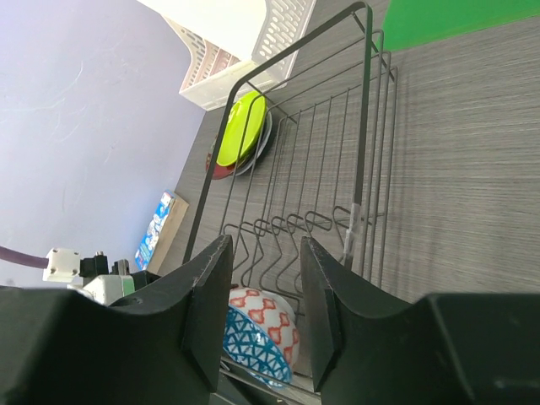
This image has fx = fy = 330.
> Which is nearest the camera out of point <216, 20> and the bowl located at <266, 333>?
1. point <216, 20>
2. the bowl located at <266, 333>
2
> Between point <176, 384> and point <288, 195>, what's closest to the camera?
1. point <176, 384>
2. point <288, 195>
1
> Could you check which is nearer to the camera, point <404, 170> or point <213, 333>?
1. point <404, 170>
2. point <213, 333>
2
> Please report the distance between the lens and point <255, 148>.
1. 22.1in
2. 43.4in
1
> Does point <260, 159> sit beyond the 10in mark from the camera?
1. No
2. Yes
2
